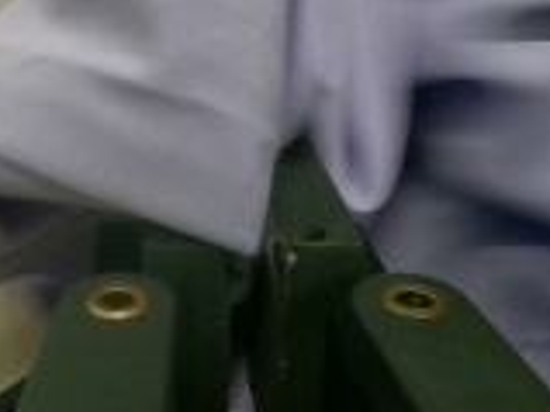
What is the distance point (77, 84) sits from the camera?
92mm

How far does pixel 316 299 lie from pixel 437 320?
13 millimetres

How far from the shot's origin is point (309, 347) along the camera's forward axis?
0.08m

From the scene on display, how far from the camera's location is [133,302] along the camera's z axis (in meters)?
0.07

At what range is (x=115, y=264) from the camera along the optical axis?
0.293 feet

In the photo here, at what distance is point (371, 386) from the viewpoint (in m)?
0.07

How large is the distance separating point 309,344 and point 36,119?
4.2 cm

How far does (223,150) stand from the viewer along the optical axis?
92 millimetres

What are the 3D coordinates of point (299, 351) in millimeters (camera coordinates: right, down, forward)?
(2, 15, 81)

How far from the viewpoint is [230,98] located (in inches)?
3.69

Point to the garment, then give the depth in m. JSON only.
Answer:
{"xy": [157, 84], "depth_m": 0.093}

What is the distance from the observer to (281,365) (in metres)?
0.08

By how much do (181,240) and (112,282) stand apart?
0.046 ft

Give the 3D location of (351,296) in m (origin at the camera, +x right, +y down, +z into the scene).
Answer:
(0.007, 0.008, 0.075)
